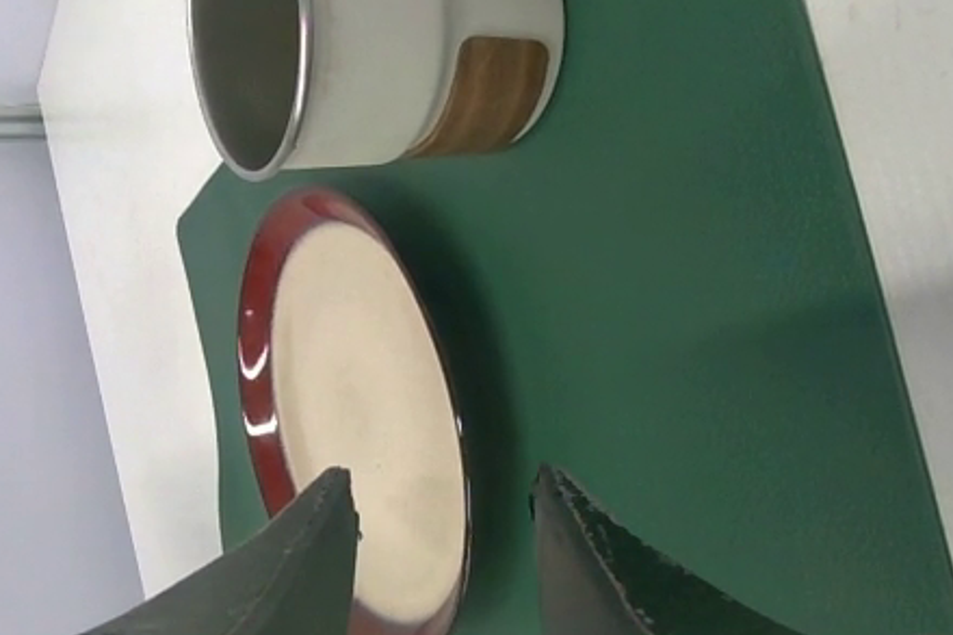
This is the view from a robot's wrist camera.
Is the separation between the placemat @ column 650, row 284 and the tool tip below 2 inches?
No

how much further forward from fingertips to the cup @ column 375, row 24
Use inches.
I'd say 4.3 inches.

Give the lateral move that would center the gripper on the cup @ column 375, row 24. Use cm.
Approximately 1.7 centimetres left.

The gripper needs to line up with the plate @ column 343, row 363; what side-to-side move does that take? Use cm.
I'd say 4.6 centimetres left.

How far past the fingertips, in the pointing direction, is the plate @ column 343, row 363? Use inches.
6.2 inches ahead.

